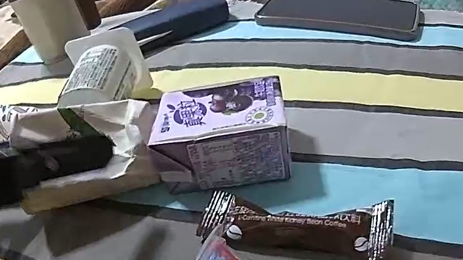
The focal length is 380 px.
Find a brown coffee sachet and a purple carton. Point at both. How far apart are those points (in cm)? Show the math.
Brown coffee sachet: at (357, 232), depth: about 15.2 cm
Purple carton: at (216, 137), depth: about 18.2 cm
Gap in the image plane: about 7.3 cm
Depth gap = 18.2 - 15.2 = 3.0 cm
Distance = sqrt(gap in the image plane^2 + depth gap^2) = sqrt(7.3^2 + 3.0^2) = 7.9 cm
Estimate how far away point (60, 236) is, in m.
0.201
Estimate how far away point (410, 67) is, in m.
0.260
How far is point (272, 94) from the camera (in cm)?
19.5
